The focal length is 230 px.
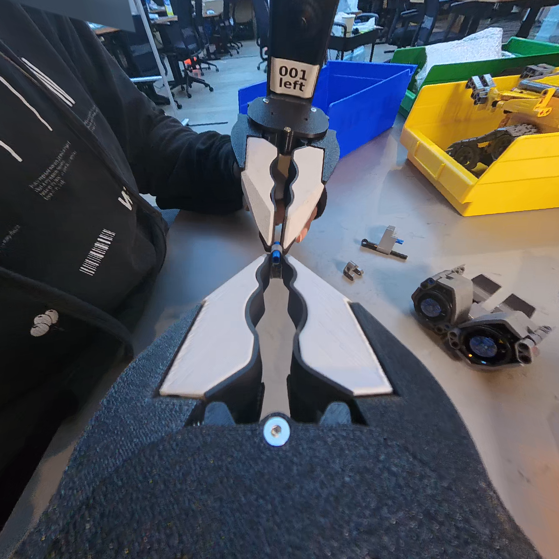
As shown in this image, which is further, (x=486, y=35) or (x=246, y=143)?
(x=486, y=35)

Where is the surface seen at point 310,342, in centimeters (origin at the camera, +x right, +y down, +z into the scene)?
(1.0, 2.1, 7.8)

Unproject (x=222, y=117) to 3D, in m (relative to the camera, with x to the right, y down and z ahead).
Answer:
(-0.676, -1.933, 2.798)

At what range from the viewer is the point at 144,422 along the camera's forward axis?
5.7 cm

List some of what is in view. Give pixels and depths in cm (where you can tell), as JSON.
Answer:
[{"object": "black printed hoodie", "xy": [75, 181], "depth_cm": 19.8}, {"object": "grey sleeve", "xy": [277, 247], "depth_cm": 15.5}, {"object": "yellow bin", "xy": [499, 187], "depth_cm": 27.5}, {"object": "green bin", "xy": [484, 69]}, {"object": "blue bin", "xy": [363, 100], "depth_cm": 38.6}, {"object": "grey table", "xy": [425, 233], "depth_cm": 30.1}]

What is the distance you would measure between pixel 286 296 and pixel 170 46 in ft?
15.09

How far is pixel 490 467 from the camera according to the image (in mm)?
153

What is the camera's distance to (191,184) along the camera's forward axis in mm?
335

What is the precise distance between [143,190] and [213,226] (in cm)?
12.1

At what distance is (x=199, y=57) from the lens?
4.05m

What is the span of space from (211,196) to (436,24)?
4.36 m

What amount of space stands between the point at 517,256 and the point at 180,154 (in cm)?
42.9

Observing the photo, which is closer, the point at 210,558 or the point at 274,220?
the point at 210,558

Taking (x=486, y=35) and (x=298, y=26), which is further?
(x=486, y=35)

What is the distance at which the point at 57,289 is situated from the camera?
15.8 cm

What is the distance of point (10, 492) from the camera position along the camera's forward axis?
0.17 meters

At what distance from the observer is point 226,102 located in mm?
3187

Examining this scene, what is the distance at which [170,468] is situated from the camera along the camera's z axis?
0.05 meters
